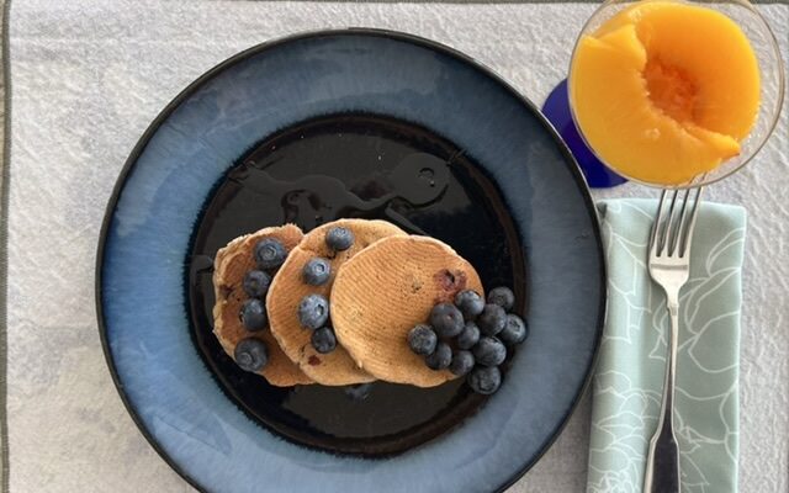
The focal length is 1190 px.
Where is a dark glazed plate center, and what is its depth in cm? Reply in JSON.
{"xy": [355, 190], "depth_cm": 63.5}
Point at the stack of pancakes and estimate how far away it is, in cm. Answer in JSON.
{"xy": [354, 296], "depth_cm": 60.6}
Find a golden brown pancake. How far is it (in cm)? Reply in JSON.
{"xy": [297, 290], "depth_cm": 60.5}
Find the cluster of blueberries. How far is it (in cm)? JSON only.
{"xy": [257, 303], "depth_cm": 60.1}
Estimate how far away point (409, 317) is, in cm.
61.2
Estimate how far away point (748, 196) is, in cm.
65.4
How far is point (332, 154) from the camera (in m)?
0.64
